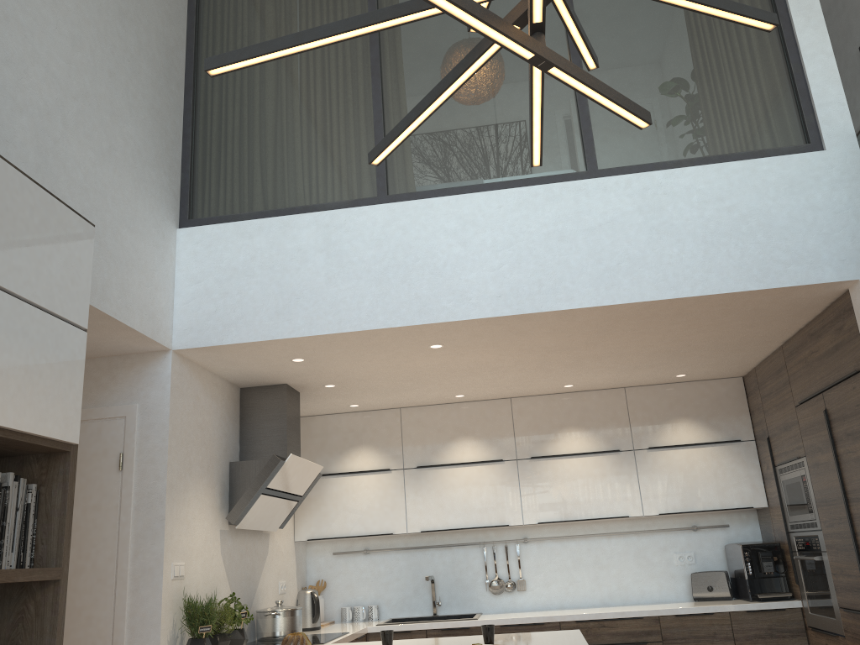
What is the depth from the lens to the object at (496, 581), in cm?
563.1
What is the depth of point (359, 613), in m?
5.58
